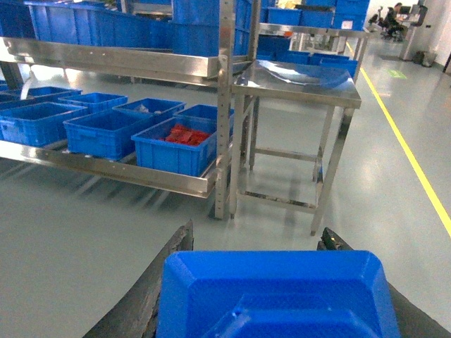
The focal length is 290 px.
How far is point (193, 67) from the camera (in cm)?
110.1
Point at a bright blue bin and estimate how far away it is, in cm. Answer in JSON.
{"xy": [220, 293], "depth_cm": 6.0}
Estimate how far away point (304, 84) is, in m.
1.323
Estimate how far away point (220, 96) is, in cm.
125.3
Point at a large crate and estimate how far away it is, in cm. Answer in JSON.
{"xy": [157, 154], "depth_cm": 138.5}
